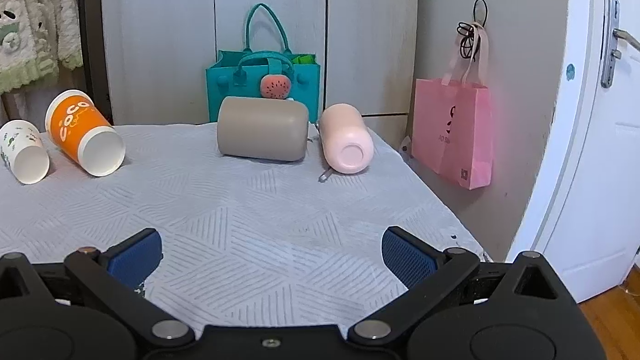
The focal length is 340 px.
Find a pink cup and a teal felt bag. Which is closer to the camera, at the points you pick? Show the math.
Pink cup: pixel (348, 147), depth ≈ 38.2 cm
Teal felt bag: pixel (238, 72), depth ≈ 84.2 cm
Comparison: 38.2 < 84.2
Answer: pink cup
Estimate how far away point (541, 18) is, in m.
0.532
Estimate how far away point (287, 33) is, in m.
1.019
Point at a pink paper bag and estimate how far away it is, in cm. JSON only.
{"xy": [453, 114], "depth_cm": 84.2}
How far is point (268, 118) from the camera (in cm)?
40.1
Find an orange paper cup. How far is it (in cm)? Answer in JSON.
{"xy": [77, 128], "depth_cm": 36.4}
